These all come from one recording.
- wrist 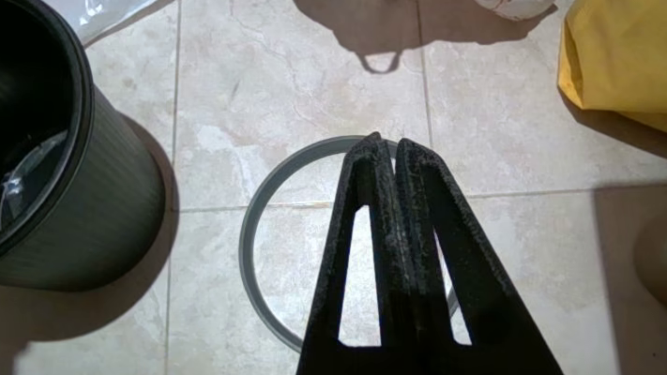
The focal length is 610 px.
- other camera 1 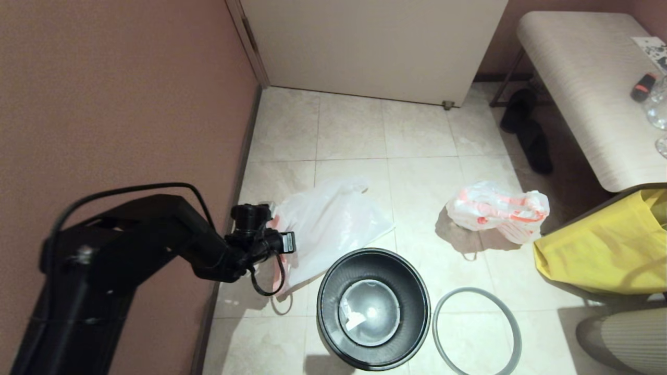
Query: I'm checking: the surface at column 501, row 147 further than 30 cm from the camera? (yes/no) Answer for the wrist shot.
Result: yes
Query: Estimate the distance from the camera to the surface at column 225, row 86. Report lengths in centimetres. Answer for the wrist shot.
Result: Depth: 72.8 cm.
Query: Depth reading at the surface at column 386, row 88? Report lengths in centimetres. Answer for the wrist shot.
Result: About 71.9 cm.
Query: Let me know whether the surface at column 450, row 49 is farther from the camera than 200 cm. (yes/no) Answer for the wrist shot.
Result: no
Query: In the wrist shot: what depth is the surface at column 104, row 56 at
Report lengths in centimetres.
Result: Around 74.5 cm.
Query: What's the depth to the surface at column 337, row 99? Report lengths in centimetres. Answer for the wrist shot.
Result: The surface at column 337, row 99 sits about 71.8 cm away.
